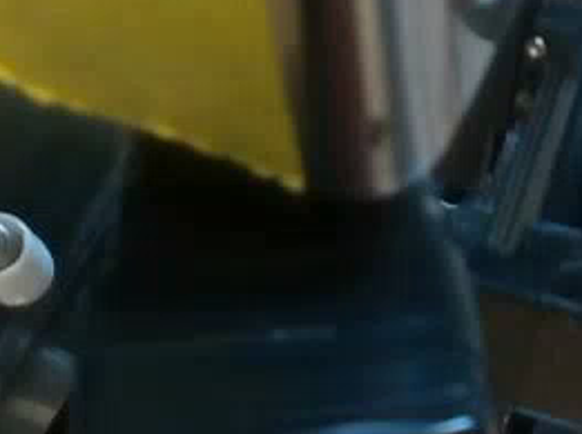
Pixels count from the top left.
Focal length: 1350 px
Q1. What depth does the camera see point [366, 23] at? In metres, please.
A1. 0.070 metres

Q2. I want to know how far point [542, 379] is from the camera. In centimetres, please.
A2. 13.2 centimetres

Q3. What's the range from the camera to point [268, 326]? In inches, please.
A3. 3.3 inches

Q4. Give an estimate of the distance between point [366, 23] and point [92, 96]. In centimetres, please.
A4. 2.1 centimetres

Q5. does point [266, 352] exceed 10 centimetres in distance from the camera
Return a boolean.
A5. False

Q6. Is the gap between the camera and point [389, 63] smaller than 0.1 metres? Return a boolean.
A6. True

